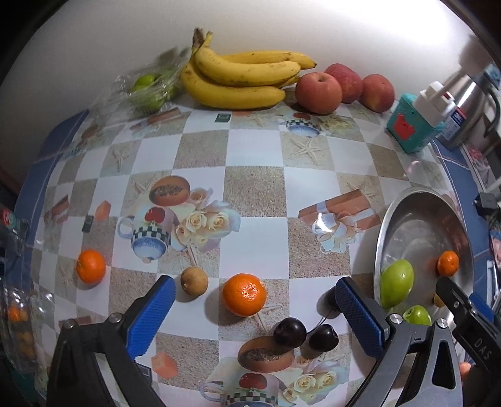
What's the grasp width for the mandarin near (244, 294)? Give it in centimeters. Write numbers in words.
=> four centimetres
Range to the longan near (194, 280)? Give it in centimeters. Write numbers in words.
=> fifteen centimetres
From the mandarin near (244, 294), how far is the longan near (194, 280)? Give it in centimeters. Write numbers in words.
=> four centimetres
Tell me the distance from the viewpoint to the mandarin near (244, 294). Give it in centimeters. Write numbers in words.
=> fourteen centimetres
